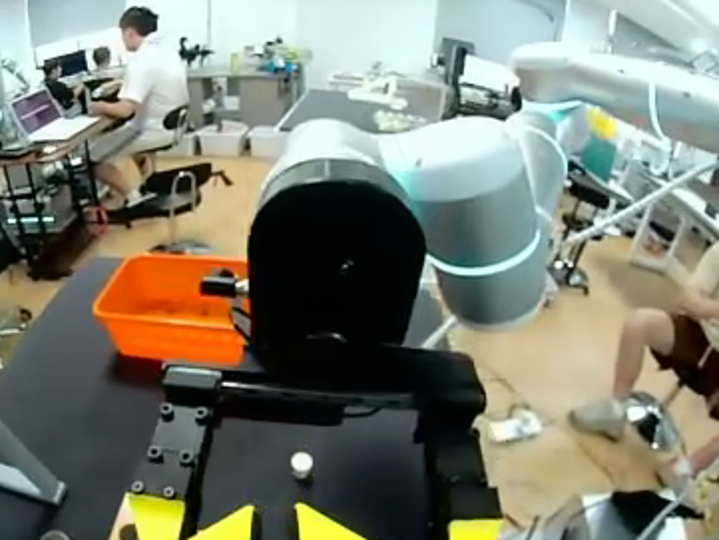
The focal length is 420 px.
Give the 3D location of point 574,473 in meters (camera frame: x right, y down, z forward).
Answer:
(0.877, 0.716, 1.358)

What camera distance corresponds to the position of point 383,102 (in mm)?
2469

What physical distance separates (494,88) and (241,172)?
10.996 ft

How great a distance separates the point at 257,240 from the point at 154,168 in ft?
9.43

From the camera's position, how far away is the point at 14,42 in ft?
11.97

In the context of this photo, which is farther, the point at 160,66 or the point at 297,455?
the point at 160,66

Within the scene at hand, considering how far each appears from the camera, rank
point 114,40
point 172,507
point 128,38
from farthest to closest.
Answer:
point 114,40 → point 128,38 → point 172,507

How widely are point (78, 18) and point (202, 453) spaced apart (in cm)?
610.8

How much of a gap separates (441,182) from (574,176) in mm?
2356

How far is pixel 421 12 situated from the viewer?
14.328 ft

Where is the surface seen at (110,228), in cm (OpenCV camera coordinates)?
(-154.3, -32.4, 235.1)

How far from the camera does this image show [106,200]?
2407 millimetres

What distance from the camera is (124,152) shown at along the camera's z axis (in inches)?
86.03

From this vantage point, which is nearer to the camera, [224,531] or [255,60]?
[224,531]

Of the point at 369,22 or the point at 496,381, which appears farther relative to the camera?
the point at 369,22

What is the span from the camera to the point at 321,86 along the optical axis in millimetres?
4759

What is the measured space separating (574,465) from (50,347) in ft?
5.64

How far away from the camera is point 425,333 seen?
0.68 m

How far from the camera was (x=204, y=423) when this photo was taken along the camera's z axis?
5.62 inches

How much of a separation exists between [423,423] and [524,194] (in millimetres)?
196

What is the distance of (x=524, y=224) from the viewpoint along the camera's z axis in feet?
0.99

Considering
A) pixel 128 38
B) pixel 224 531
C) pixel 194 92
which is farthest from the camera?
pixel 194 92

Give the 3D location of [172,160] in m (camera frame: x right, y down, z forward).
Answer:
(-1.571, -1.019, 3.377)
